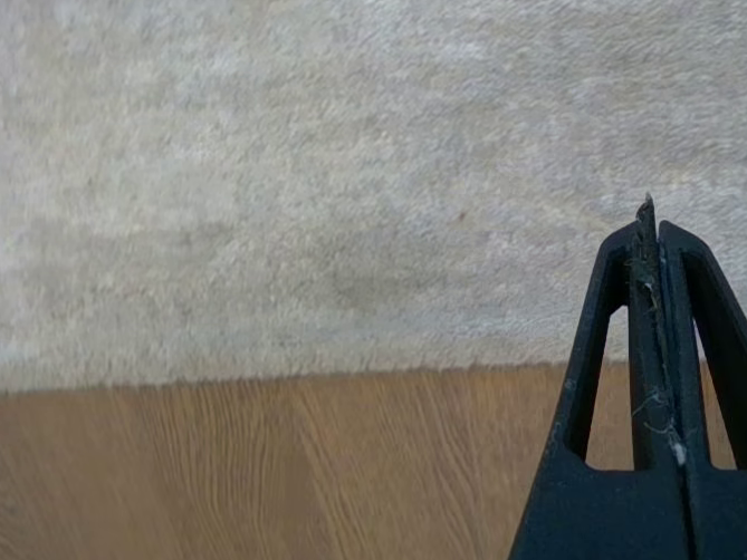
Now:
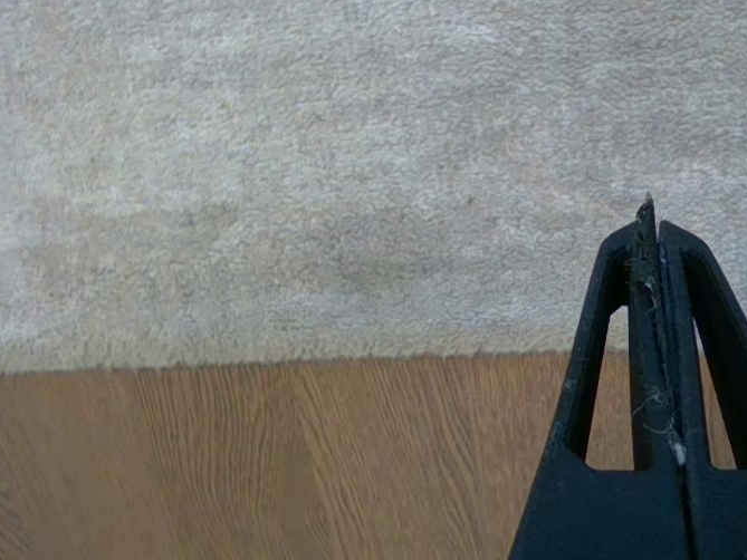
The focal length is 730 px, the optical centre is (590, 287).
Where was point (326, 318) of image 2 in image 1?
[323, 333]
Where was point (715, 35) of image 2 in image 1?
[701, 48]
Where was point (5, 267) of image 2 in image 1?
[6, 288]
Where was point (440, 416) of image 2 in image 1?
[438, 428]
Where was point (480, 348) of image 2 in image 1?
[476, 361]
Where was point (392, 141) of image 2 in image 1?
[383, 158]
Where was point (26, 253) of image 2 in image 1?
[26, 274]
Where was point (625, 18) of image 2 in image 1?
[612, 33]
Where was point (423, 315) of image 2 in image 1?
[418, 329]
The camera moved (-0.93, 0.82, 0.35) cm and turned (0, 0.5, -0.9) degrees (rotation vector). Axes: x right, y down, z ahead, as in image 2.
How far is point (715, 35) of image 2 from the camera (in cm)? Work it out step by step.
Match in image 1: (701, 48)
Lens distortion: small
Without the rotation = (701, 48) rotated by (0, -0.5, 0.9) degrees = (698, 50)
Disparity in x = 698 − 715 = -17 px
Pixels from centre = 698 − 590 = 108 px
Depth = (focal length × move right − pixels from centre × move ahead) ÷ disparity = (730 × (-0.93) − 108 × 0.35) ÷ (-17) = (-678.9 − 37.8) ÷ (-17) = -716.7 ÷ (-17) = 42.2 cm
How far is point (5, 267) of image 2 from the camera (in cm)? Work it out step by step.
Match in image 1: (6, 288)
Lens distortion: too large to triangulate
Estimated depth ≈ 51.3 cm
